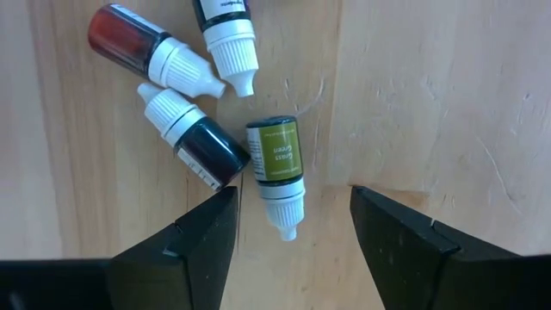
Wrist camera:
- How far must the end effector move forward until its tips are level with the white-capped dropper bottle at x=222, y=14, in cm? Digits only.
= 0.6
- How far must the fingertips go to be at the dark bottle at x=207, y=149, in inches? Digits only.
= 1.6
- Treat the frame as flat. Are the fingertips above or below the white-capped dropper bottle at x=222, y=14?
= below
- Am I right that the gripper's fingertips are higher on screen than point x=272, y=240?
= yes
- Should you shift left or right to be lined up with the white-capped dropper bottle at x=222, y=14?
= left
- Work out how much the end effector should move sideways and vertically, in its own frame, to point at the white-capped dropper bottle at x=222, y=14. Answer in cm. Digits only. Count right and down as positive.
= [-2.8, -6.6]
